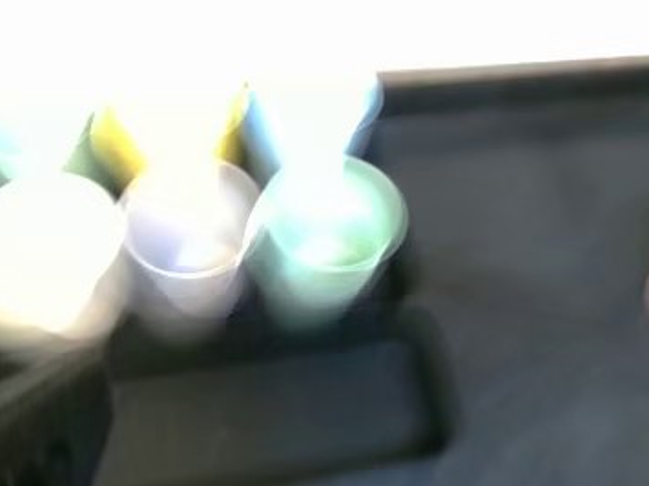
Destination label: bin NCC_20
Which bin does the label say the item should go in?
The label says it should go in bin NCC_20.

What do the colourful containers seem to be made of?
They seem to be made of plastic.

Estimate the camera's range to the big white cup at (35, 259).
324 mm

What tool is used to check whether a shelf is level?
A spirit level

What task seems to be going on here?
It looks like cups are being picked up or sorted, though the blur makes it hard to be sure.

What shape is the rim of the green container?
Round, like a circle

